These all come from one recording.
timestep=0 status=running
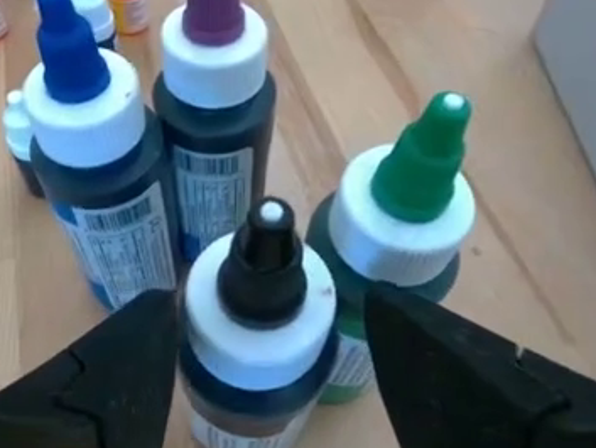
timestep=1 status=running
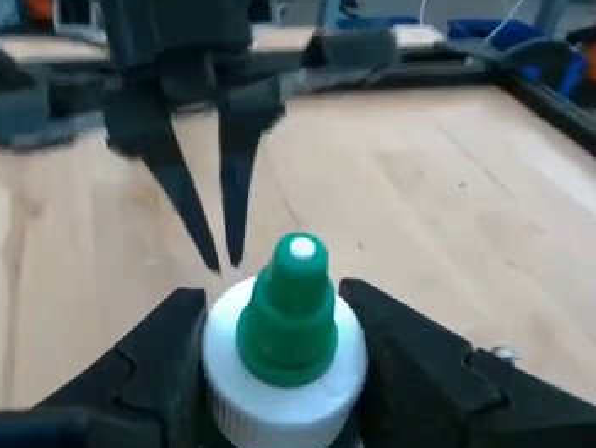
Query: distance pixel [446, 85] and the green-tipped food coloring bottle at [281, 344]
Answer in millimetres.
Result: 588 millimetres
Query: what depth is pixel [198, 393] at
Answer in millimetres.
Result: 82 millimetres
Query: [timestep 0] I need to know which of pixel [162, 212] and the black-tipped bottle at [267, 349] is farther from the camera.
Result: Pixel [162, 212]
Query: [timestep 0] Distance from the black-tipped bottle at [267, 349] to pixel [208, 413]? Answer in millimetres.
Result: 26 millimetres
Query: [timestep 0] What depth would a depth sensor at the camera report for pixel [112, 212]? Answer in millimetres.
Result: 136 millimetres
